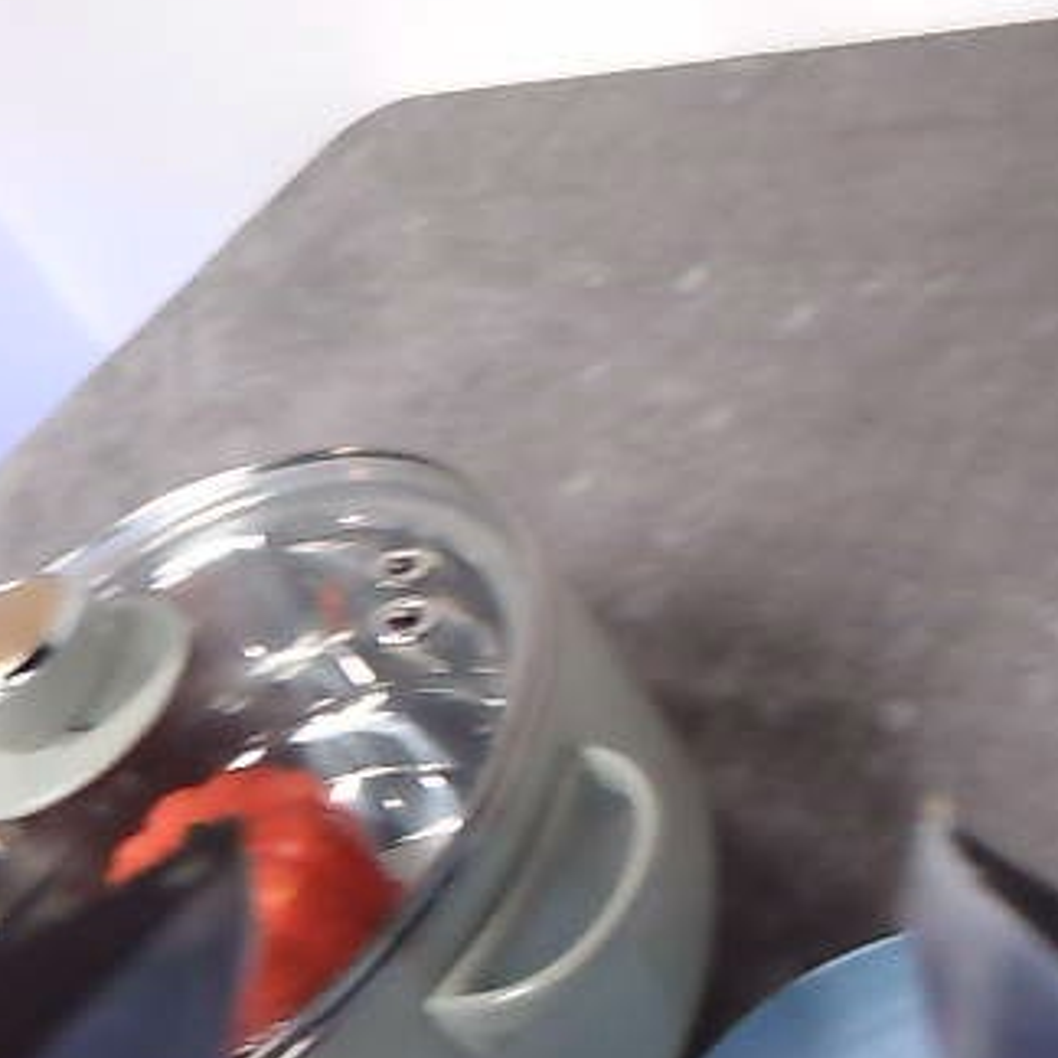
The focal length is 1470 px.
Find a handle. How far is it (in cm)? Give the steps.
Pixel: (481, 1017)
Endpoints: (473, 1049), (640, 771)
Size in the image = sqrt((640 - 473)**2 + (1049 - 771)**2) = 324 px
Physical size ~ 7.0 cm
Depth = focal length * physical size / size in the image = 1470 * 7.0 / 324 = 31.8 cm
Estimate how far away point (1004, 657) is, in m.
0.467
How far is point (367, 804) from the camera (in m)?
0.498
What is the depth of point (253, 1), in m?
1.041
